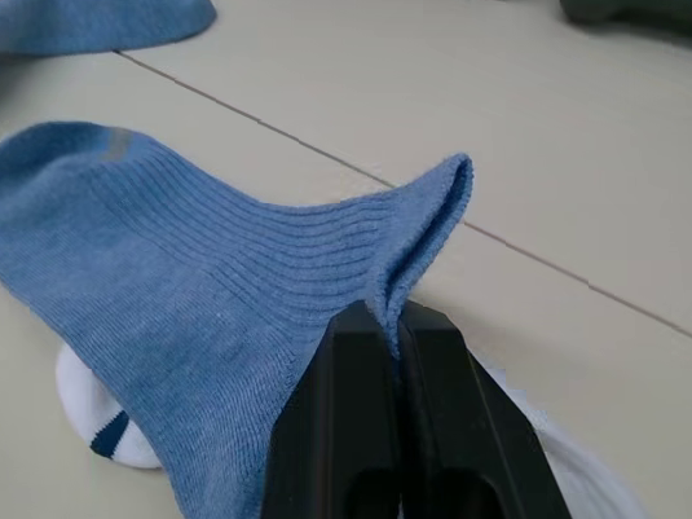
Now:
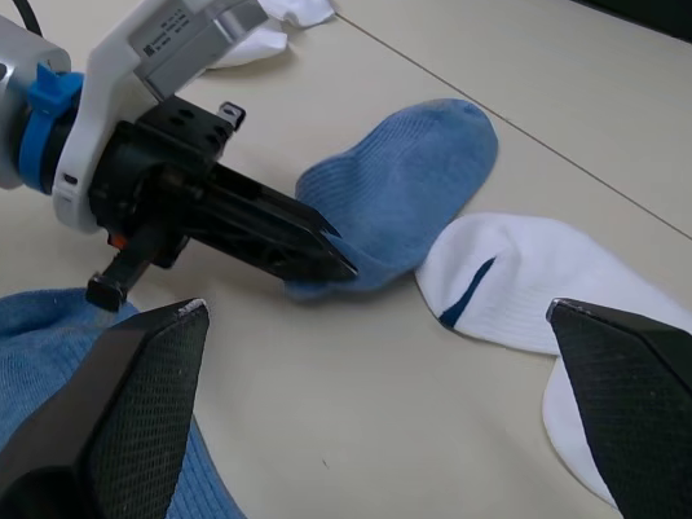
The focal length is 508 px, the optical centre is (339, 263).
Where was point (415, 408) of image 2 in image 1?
out of view
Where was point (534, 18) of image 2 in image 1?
out of view
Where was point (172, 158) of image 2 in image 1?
out of view
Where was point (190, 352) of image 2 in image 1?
on the gripper
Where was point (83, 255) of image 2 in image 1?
out of view
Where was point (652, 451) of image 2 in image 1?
on the gripper
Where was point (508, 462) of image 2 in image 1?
out of view
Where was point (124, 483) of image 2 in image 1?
on the gripper
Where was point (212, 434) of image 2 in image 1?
out of view
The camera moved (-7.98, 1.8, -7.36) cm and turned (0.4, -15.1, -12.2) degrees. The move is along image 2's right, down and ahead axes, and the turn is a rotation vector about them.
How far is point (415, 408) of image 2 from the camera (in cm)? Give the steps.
In image 1: out of view, so can't triangulate
Depth by eye ≈ 20.4 cm
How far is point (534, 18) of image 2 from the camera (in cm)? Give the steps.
In image 1: out of view, so can't triangulate
Depth by eye ≈ 42.7 cm
